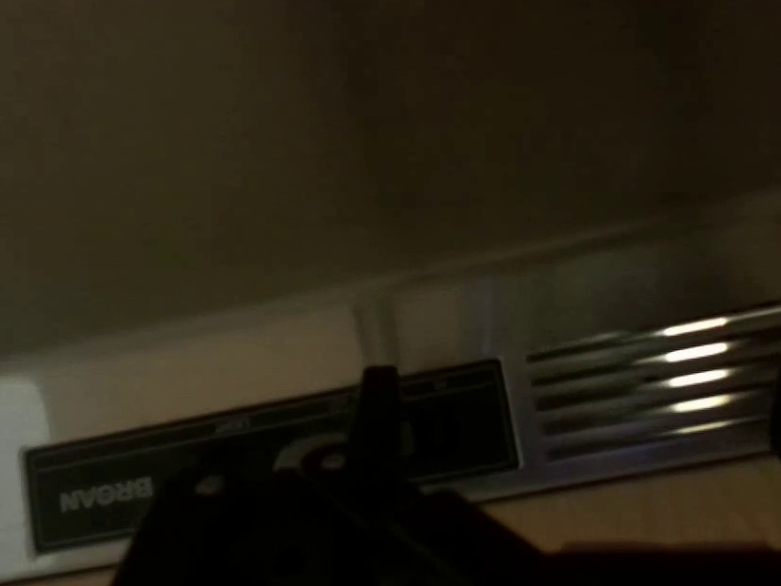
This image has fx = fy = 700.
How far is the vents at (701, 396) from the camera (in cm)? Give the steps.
Physical span ~ 3.0 cm
Edges: (687, 321), (709, 438)
Apparent span = sqrt((709 - 687)**2 + (438 - 321)**2) = 119 px
Distance from the camera = focal length * physical span / apparent span = 700 * 3.0 / 119 = 17.6 cm
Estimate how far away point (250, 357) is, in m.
0.196
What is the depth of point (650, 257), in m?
0.182
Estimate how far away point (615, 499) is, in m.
0.182
